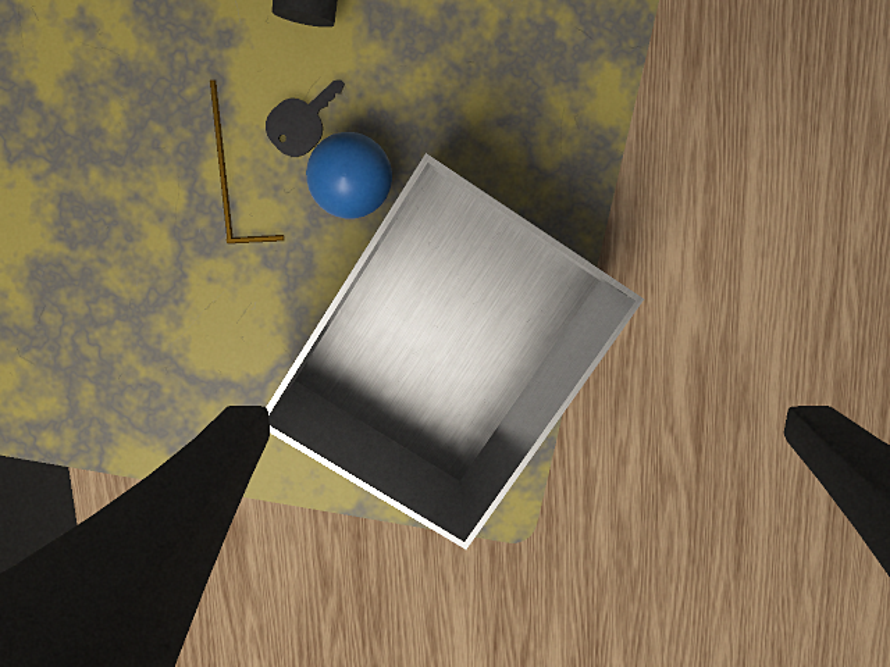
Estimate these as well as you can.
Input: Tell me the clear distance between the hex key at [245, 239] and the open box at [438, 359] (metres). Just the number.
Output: 0.042
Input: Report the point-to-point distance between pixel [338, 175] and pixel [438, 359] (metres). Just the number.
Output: 0.117
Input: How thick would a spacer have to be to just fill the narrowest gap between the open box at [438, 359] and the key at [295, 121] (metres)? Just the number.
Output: 0.053
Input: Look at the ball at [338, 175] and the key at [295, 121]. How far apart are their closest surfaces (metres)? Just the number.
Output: 0.010
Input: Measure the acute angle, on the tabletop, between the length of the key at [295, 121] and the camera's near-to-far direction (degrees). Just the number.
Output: 52
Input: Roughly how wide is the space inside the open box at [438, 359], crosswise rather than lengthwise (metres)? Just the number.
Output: 0.110
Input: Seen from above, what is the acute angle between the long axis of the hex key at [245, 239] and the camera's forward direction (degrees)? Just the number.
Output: 0
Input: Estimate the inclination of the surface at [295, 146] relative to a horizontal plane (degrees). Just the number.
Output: 0
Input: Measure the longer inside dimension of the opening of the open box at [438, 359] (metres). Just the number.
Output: 0.139
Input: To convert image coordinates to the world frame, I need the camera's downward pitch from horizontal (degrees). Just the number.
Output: 79
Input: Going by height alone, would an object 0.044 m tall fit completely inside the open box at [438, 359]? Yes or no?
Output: Yes
